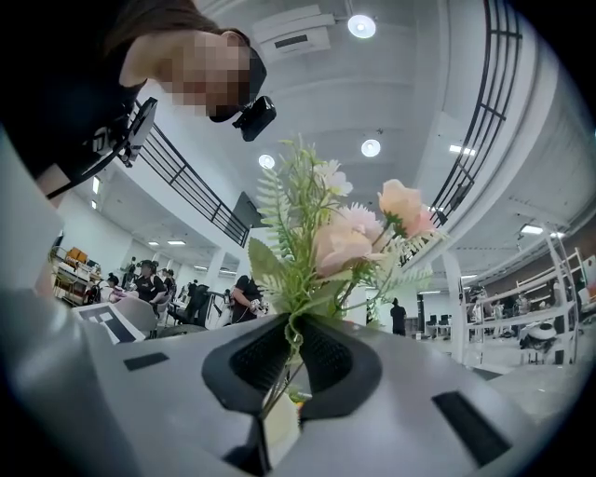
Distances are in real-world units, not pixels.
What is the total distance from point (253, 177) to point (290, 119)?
8.691ft

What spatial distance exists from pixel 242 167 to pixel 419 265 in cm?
676.1

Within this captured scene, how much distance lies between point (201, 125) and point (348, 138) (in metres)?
4.655

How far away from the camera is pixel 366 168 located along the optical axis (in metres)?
4.474

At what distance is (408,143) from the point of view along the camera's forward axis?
10.586 ft

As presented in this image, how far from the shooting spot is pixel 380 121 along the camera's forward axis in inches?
117.31

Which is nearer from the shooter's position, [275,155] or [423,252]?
[423,252]

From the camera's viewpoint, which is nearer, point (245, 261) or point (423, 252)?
point (423, 252)

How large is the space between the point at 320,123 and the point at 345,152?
1255 millimetres

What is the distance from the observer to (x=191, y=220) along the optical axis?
301.7 cm

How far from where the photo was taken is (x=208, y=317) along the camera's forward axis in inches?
96.75

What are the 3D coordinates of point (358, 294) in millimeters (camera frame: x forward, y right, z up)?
(3117, 1424, -1247)

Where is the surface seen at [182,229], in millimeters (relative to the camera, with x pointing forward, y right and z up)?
(3235, -3169, 361)

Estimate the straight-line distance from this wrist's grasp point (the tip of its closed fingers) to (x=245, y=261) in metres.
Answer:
4.833

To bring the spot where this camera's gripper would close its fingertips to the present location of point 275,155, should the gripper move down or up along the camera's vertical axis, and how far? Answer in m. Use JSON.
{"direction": "up", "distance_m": 3.190}

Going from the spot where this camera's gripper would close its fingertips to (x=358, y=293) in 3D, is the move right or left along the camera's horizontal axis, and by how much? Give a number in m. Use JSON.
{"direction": "right", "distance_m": 1.461}

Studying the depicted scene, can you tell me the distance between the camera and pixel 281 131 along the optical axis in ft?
12.393

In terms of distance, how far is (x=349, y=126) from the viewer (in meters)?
3.348

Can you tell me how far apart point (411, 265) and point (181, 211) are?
6.397m

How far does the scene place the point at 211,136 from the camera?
11.817 feet

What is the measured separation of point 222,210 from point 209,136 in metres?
2.596

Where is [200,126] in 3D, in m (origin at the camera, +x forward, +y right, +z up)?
(3.110, -3.041, 3.627)

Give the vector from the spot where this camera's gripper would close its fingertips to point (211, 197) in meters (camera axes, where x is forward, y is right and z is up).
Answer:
(3.628, -2.584, 1.394)

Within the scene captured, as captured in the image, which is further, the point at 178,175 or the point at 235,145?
the point at 235,145

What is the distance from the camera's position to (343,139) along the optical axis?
3753mm
